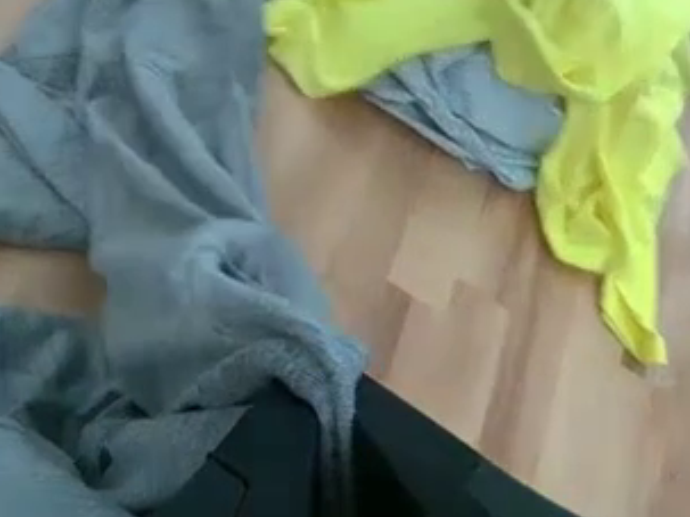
The camera's distance to the surface at [686, 477] comes out to 20.3 in.
The camera's distance to the surface at [338, 235] comes out to 17.7 in.
The camera's distance to the surface at [518, 360] comes out to 19.0 in.
The camera's distance to the surface at [652, 345] comes out to 20.9 in.
The camera's distance to the surface at [436, 96] comes out to 19.0 in.
The camera's distance to the surface at [420, 156] comes out to 20.0 in.
The surface at [83, 137] is at a depth of 14.2 in.
